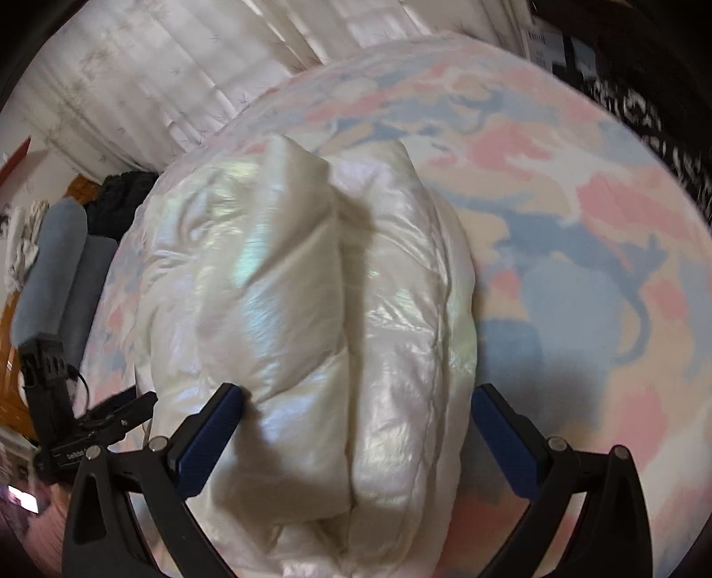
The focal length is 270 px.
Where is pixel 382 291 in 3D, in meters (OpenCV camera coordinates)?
(0.012, -0.007, 0.129)

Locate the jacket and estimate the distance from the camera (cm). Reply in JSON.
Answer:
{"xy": [311, 311], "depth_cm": 11.6}

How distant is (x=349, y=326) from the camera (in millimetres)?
127

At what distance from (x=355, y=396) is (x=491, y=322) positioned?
0.109 m

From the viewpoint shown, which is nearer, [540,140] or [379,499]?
[379,499]

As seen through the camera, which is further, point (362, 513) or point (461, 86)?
point (461, 86)

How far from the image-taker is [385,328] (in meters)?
0.123

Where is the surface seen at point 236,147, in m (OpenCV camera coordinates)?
(-0.305, -0.396, 0.551)

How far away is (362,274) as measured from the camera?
0.442 feet

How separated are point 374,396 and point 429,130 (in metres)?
0.317

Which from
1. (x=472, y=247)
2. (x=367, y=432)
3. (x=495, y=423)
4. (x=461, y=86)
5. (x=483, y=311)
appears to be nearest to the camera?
(x=495, y=423)

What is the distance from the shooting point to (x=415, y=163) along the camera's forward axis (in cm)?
26.4

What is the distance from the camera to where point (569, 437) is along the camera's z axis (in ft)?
0.361

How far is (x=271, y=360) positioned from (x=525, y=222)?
0.206m

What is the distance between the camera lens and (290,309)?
4.43 inches

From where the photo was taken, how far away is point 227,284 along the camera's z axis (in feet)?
0.379

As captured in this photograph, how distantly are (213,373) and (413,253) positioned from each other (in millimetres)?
115

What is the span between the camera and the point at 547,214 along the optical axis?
0.173 meters
